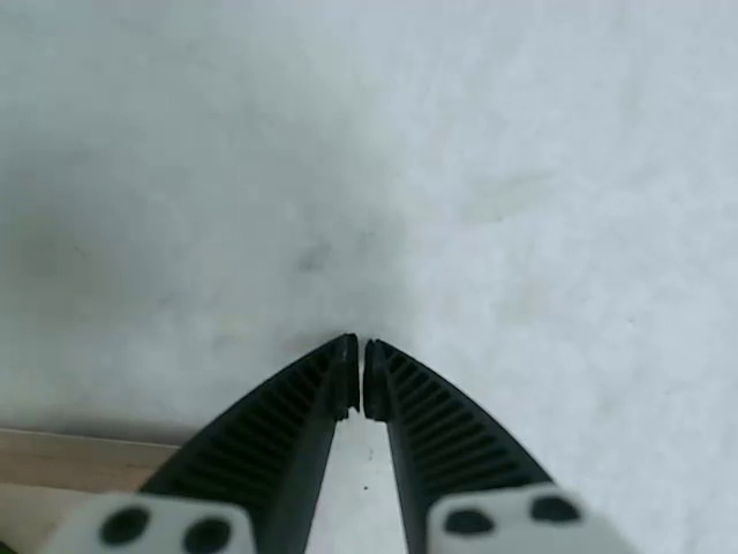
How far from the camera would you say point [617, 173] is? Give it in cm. I'd say 11.7 centimeters.
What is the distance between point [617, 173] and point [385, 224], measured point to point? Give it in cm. Just about 5.3 centimeters.
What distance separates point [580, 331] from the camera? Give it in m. Around 0.131 meters.
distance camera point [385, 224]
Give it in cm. Looks like 12.6 centimeters.
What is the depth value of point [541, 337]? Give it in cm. Around 13.2 centimeters.
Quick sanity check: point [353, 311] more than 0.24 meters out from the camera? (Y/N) N
